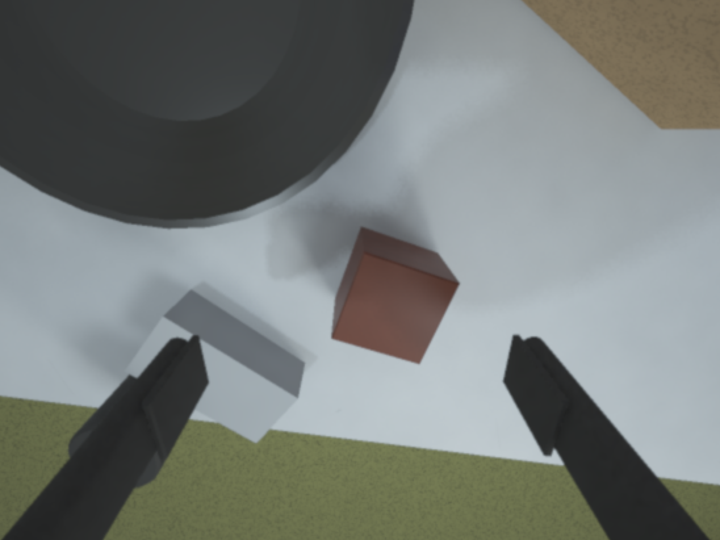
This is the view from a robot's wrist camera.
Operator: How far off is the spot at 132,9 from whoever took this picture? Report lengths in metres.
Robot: 0.114 m.
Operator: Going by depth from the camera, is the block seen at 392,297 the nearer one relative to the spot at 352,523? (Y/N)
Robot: Y.
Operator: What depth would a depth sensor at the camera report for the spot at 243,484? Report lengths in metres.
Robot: 1.139 m.
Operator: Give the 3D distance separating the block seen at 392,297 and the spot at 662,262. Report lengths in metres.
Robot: 0.124 m.
